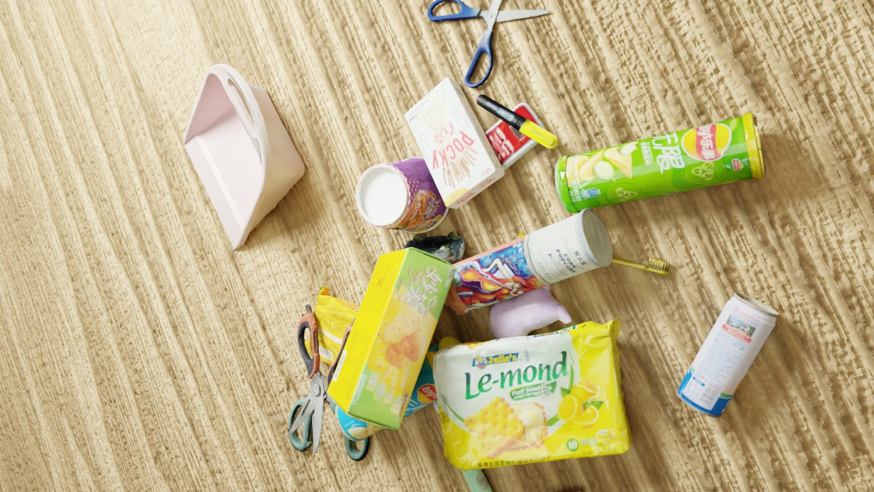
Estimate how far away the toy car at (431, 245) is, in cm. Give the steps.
Edge pixels: (409, 240), (462, 257)
Real size parallel to the image plane ≈ 7.7 cm
Size in pixels = sqrt((462 - 409)^2 + (257 - 240)^2) = 56 px
Focal length ≈ 630 px
Distance = focal length * real size / size in pixels = 630 * 7.7 / 56 = 86.6 cm
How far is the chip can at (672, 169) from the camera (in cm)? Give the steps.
Edge pixels: (555, 183), (761, 144)
Real size parallel to the image plane ≈ 23.8 cm
Size in pixels = sqrt((761 - 555)^2 + (183 - 144)^2) = 210 px
Distance = focal length * real size / size in pixels = 630 * 23.8 / 210 = 71.4 cm
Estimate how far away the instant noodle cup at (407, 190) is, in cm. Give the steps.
Edge pixels: (357, 207), (447, 208)
Real size parallel to the image plane ≈ 12.2 cm
Size in pixels = sqrt((447 - 357)^2 + (208 - 207)^2) = 90 px
Distance = focal length * real size / size in pixels = 630 * 12.2 / 90 = 85.4 cm
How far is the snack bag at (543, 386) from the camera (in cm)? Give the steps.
Edge pixels: (436, 406), (621, 386)
Real size parallel to the image plane ≈ 23.0 cm
Size in pixels = sqrt((621 - 436)^2 + (406 - 386)^2) = 186 px
Distance = focal length * real size / size in pixels = 630 * 23.0 / 186 = 77.9 cm
